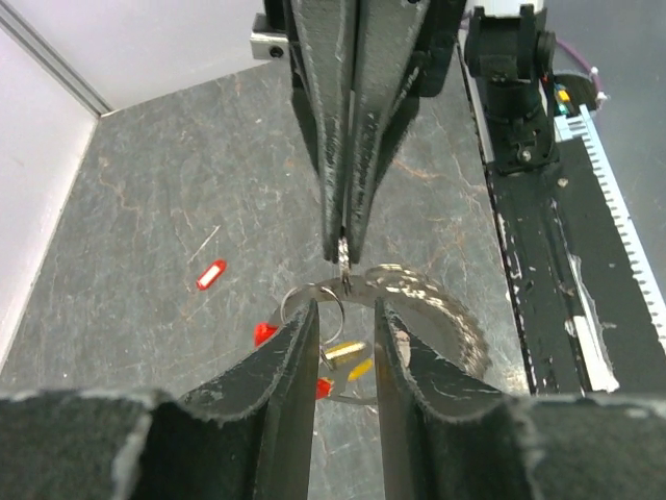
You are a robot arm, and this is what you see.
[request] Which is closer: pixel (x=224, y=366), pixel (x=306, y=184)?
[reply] pixel (x=224, y=366)
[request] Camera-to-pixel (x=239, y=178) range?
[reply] 26.9 inches
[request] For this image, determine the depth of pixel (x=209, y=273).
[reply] 23.9 inches
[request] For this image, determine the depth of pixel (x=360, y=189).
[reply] 5.4 inches
